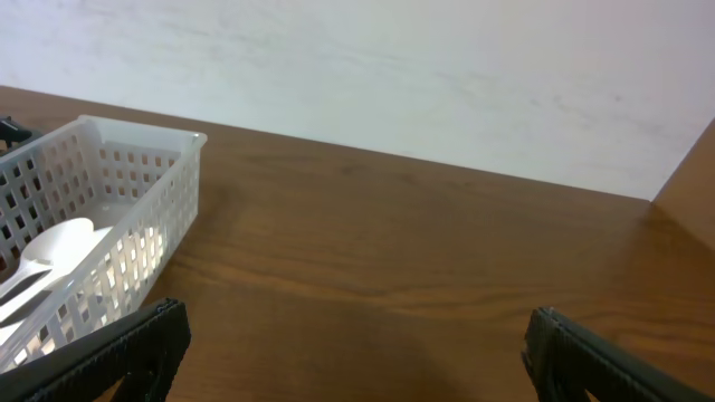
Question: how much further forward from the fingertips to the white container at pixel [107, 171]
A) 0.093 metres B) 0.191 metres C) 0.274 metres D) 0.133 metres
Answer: C

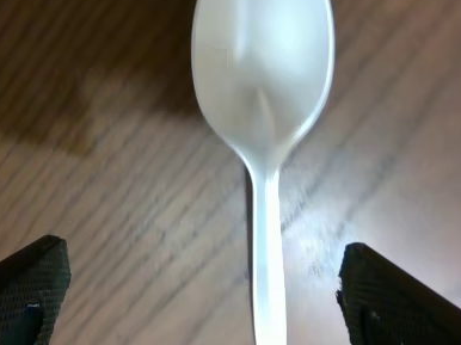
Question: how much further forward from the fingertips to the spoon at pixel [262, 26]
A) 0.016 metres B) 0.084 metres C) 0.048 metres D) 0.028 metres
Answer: D

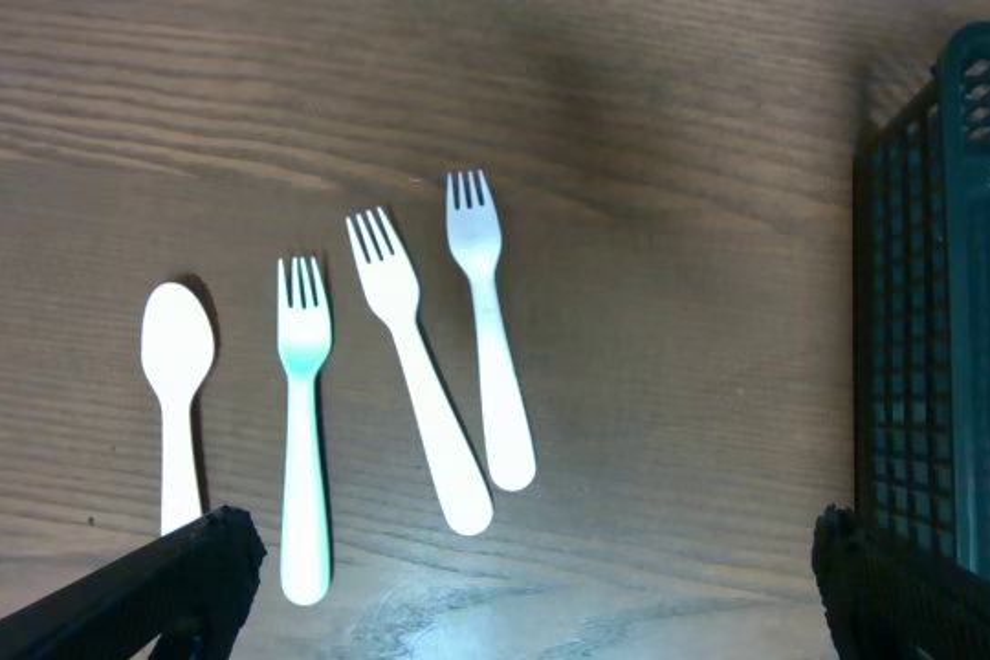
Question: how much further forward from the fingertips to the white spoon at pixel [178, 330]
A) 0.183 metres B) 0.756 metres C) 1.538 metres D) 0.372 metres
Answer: A

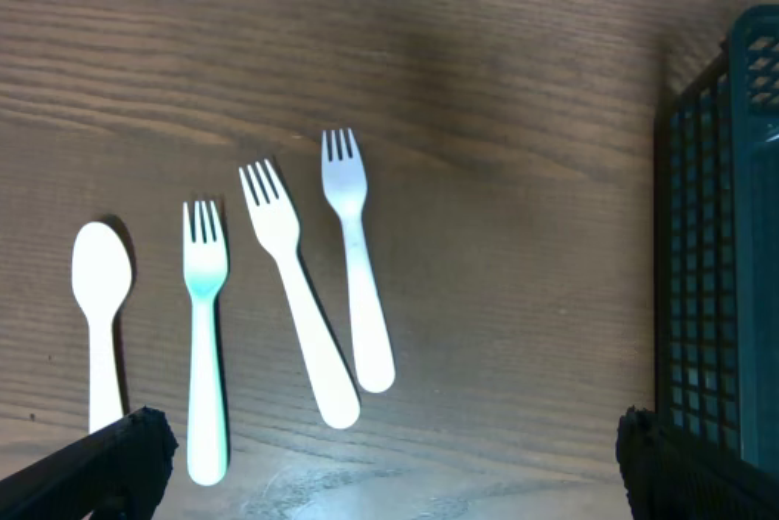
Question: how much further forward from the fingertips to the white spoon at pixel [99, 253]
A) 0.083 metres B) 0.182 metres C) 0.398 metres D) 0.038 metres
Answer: B

